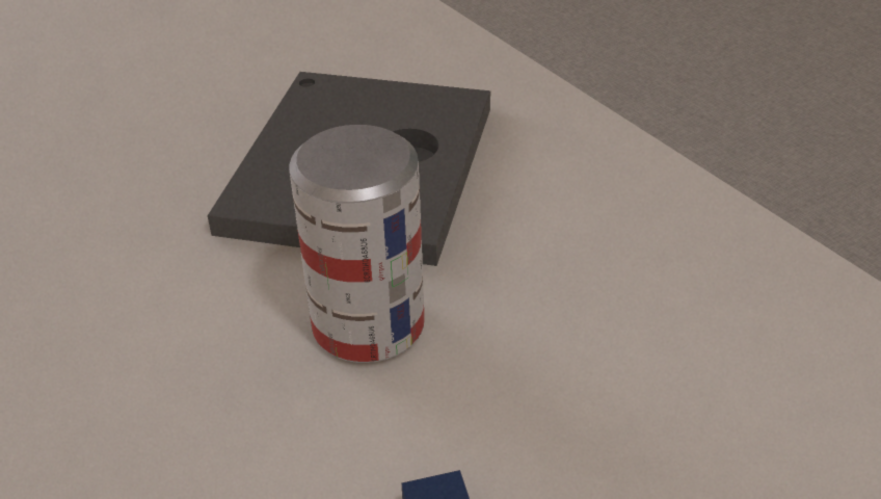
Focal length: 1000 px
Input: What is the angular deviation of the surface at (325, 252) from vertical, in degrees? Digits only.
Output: 0
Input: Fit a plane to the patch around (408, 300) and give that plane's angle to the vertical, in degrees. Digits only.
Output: 0
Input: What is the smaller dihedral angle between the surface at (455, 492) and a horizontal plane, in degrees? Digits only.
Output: 0
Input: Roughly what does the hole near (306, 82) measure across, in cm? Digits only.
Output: 1.2
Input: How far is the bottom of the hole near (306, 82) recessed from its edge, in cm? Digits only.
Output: 0.4
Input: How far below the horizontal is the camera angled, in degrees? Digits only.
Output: 40
